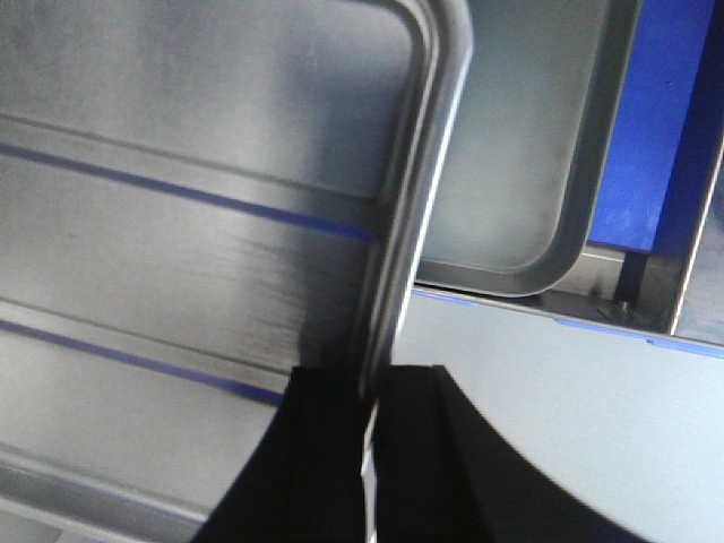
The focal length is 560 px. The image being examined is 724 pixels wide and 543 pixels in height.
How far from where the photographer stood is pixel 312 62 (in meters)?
0.12

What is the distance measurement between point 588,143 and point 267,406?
216mm

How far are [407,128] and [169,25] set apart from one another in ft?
0.19

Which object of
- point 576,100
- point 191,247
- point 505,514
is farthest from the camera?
point 576,100

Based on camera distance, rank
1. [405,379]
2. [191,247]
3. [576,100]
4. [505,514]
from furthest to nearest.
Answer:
[576,100] → [191,247] → [405,379] → [505,514]

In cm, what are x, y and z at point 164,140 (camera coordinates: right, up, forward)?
(-4.4, 2.5, 12.8)

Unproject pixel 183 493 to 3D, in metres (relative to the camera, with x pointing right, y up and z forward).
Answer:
(-0.044, -0.060, 0.141)

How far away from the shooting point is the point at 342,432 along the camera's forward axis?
0.09 metres

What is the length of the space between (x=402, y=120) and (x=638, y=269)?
218mm

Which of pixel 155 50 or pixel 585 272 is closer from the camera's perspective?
pixel 155 50

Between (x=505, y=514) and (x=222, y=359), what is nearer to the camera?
(x=505, y=514)

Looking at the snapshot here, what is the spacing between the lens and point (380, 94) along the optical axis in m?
0.12

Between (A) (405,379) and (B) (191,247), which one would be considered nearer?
(A) (405,379)

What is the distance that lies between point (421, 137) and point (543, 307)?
0.620 ft

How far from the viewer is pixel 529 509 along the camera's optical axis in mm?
66

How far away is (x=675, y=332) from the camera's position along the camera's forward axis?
0.26m

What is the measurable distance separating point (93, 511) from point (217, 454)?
1.45 inches

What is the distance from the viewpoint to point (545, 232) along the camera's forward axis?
0.29 metres

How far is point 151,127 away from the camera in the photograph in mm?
128

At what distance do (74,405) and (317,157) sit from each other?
89 mm

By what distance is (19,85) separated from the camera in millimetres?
131

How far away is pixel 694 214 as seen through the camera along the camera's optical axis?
0.25 meters

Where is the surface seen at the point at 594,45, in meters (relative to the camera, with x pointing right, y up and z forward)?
(0.115, 0.102, 0.279)
